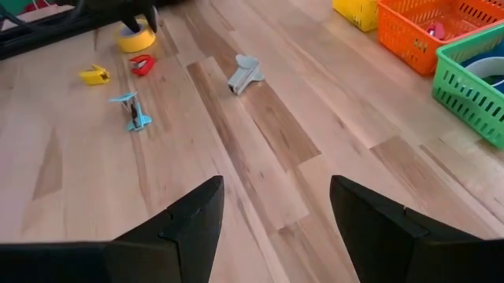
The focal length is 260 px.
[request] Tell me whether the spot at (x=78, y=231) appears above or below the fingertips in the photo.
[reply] Below.
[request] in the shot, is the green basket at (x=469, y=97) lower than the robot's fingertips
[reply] No.
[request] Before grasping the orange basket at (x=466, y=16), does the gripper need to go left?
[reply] No.
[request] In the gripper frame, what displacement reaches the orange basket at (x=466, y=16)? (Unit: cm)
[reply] right: 28.3, up: 9.5, forward: 29.9
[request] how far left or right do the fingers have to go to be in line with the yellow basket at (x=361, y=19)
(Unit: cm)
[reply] right: 13.9
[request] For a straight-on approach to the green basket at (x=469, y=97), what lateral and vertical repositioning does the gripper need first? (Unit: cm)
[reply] right: 19.5, up: 0.9
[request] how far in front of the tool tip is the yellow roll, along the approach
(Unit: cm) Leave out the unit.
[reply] 35.2
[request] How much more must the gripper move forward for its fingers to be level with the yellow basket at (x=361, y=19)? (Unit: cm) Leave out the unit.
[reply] 31.2
